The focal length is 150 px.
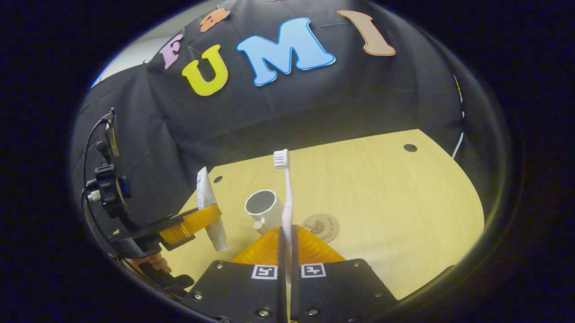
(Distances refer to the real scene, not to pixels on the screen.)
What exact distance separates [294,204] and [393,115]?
1.821ft

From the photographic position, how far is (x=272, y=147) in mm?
762

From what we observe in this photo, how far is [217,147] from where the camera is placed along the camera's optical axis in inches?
32.21

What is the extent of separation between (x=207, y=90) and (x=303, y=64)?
52.3 centimetres

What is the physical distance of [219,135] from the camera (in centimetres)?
76.8

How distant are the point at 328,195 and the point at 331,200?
2.3 cm

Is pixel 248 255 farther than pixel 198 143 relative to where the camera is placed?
No

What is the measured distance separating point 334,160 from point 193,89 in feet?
2.818

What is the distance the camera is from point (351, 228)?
23.5 centimetres

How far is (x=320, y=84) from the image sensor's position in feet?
1.595

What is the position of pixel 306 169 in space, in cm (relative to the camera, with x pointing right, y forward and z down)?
(6.3, 47.0, 3.0)

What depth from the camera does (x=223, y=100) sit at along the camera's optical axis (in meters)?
0.647

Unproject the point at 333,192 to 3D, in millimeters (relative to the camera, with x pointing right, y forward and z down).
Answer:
(116, 342, 86)

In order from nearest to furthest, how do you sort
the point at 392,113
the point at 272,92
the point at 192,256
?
1. the point at 192,256
2. the point at 392,113
3. the point at 272,92

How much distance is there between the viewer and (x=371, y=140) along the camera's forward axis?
19.90 inches

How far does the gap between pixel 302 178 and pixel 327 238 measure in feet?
0.763

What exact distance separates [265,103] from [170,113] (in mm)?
731

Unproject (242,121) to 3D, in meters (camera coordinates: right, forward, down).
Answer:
(-0.229, 0.701, -0.234)

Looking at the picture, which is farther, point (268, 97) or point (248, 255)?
point (268, 97)

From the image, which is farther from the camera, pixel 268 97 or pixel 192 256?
pixel 268 97

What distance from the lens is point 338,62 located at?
400mm

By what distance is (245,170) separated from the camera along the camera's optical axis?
60.0 centimetres

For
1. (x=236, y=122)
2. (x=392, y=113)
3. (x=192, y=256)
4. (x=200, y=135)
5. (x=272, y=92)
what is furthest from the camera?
(x=200, y=135)
